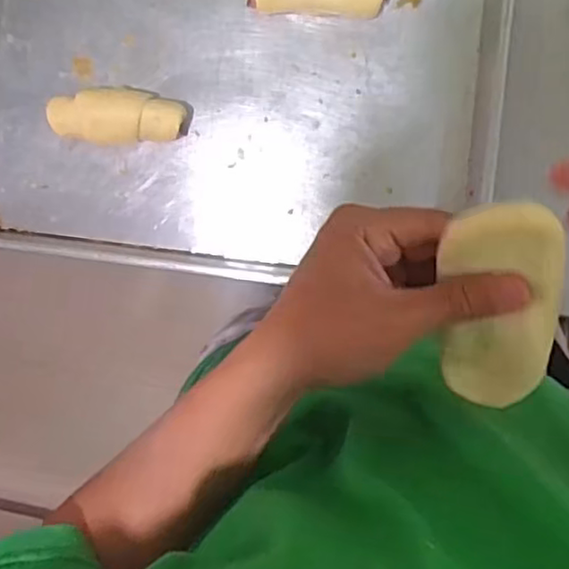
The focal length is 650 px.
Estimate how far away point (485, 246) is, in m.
0.306
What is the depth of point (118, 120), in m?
0.491
